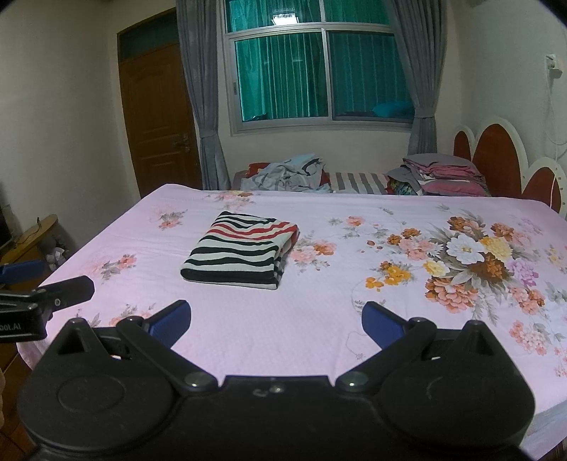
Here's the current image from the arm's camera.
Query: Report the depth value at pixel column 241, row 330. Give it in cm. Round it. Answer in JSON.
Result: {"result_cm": 47}
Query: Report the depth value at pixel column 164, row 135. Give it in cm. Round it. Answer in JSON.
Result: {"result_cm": 230}
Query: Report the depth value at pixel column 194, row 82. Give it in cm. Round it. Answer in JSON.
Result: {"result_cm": 202}
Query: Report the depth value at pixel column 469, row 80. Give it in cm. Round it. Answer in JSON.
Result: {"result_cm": 122}
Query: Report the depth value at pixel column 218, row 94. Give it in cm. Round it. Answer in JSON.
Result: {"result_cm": 218}
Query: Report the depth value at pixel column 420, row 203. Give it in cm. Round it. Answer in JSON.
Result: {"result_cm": 89}
